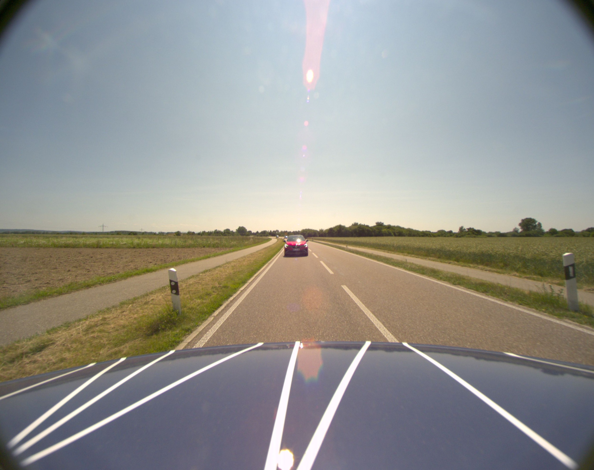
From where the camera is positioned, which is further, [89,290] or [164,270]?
[164,270]

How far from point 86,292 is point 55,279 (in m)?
5.26

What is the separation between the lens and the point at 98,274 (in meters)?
11.7

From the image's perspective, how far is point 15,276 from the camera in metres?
10.7

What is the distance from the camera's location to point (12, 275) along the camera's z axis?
1095 centimetres

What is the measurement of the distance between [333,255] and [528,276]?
33.9ft

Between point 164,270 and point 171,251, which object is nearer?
point 164,270

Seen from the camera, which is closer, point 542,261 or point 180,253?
point 542,261

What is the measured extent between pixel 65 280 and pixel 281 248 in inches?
766

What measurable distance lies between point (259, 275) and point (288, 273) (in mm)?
1285

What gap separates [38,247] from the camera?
29.4m

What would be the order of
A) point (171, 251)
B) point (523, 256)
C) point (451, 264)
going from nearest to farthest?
point (523, 256) < point (451, 264) < point (171, 251)

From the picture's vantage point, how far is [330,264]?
1146cm

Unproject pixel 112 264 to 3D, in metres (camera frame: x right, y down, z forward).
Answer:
(-13.74, 1.97, 15.40)

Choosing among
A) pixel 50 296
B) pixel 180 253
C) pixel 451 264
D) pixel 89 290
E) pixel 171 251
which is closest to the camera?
pixel 50 296

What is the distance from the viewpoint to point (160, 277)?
10.3m

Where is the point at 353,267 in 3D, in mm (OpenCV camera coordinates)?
(2753, 1494, 10366)

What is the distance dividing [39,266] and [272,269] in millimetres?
16598

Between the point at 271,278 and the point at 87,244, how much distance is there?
1517 inches

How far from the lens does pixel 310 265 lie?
37.8ft

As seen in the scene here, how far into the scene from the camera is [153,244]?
33.5 m

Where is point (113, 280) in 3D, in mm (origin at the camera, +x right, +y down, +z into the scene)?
(-7921, 1851, 8963)

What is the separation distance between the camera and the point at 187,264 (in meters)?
14.5
